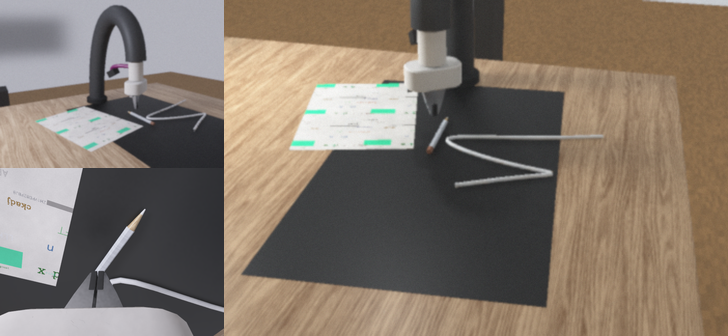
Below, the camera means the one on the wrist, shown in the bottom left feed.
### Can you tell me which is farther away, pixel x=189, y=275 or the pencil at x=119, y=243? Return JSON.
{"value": "pixel x=189, y=275"}

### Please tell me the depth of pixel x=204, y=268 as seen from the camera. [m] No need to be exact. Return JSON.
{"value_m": 0.17}

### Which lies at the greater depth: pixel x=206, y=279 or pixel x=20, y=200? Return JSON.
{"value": "pixel x=206, y=279"}

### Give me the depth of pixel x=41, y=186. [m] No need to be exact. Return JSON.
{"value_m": 0.13}

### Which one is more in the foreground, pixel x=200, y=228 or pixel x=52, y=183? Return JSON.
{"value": "pixel x=52, y=183"}

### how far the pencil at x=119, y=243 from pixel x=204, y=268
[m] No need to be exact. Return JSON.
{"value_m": 0.11}

